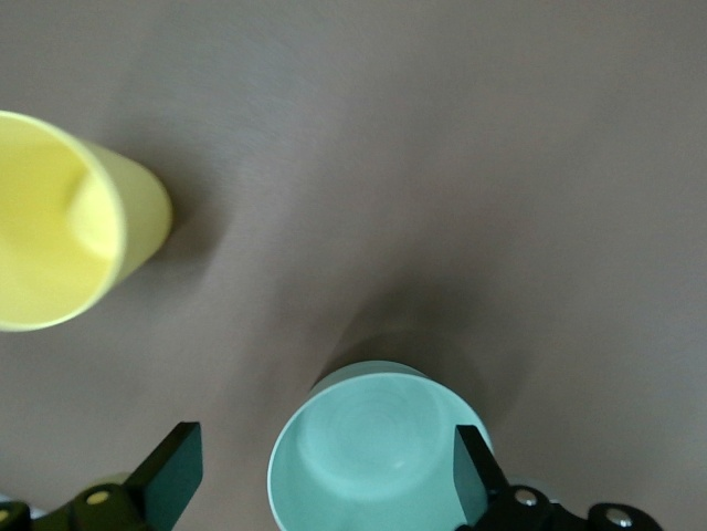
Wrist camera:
Question: Please tell me the depth of the yellow cup at (61, 221) as seen from the camera.
Answer: Approximately 202 millimetres.

Question: From this vantage point, how far off is point (219, 111)?
Answer: Looks like 210 millimetres.

Question: I'd like to know the distance between the bowl at (370, 454) and point (136, 228).
Answer: Estimated: 176 millimetres.

Question: Is point (136, 228) or point (579, 387) the nearer one?
Answer: The closer one is point (136, 228).

Question: Is the gap between the camera and the bowl at (370, 454) smaller than 500 millimetres?
Answer: Yep

